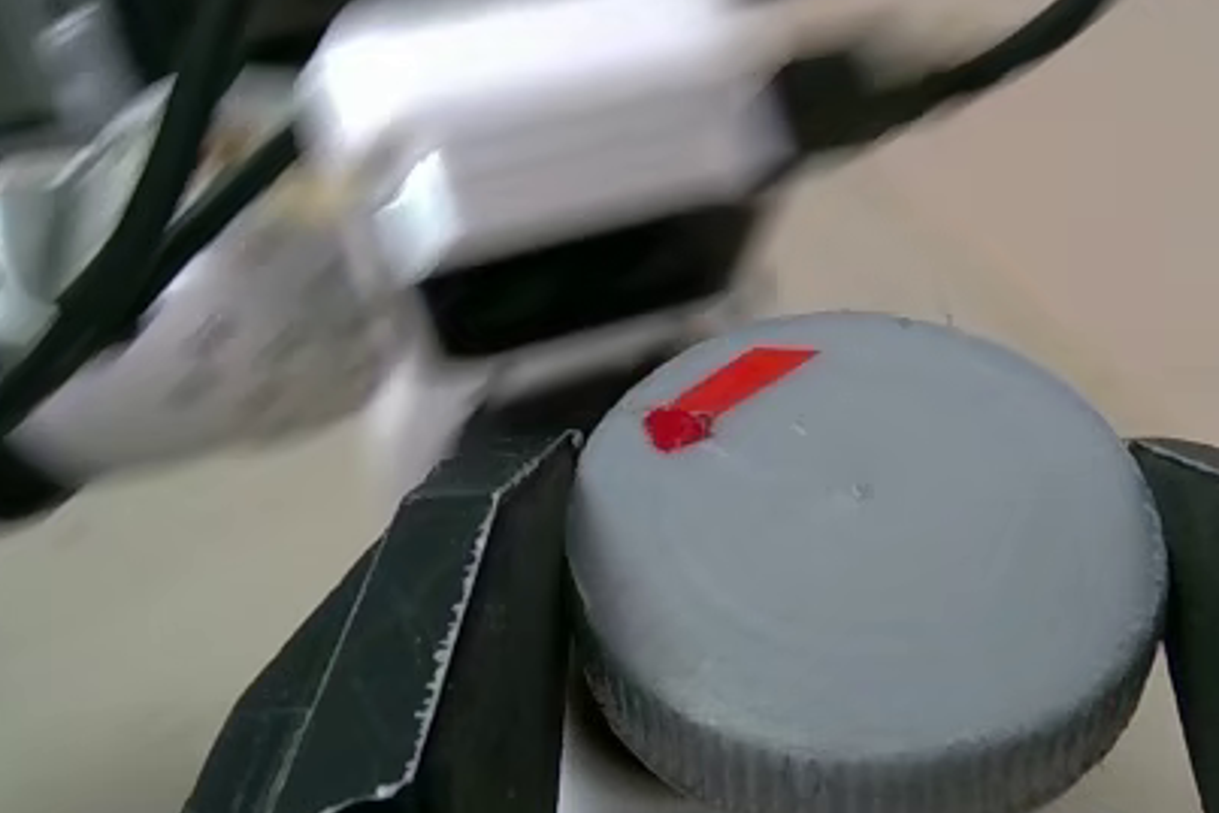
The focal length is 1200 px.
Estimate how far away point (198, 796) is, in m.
0.06
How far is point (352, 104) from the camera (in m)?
0.12
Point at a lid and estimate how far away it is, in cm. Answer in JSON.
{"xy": [866, 557], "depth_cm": 9.1}
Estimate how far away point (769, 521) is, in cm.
9.4
